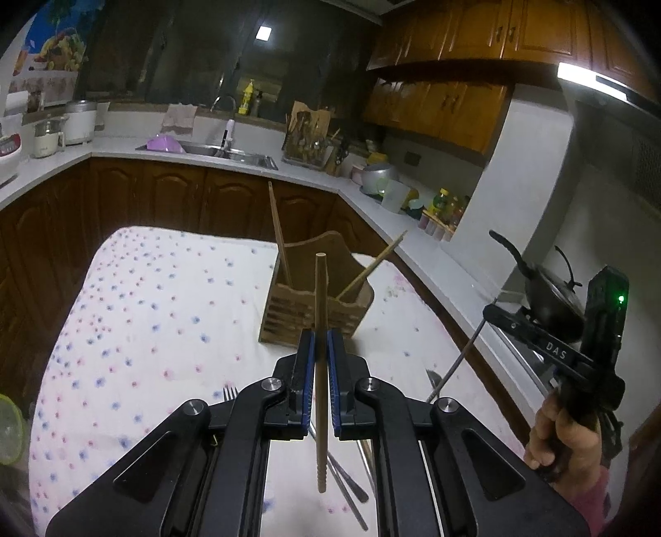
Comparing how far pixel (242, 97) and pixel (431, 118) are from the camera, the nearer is pixel (431, 118).
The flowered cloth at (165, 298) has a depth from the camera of 382 millimetres.
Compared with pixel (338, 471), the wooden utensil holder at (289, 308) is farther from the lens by 113 millimetres.
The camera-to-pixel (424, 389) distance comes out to 399 millimetres.
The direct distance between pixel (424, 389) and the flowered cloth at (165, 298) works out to 486 millimetres.
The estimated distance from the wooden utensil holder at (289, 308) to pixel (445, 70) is 1396 millimetres.
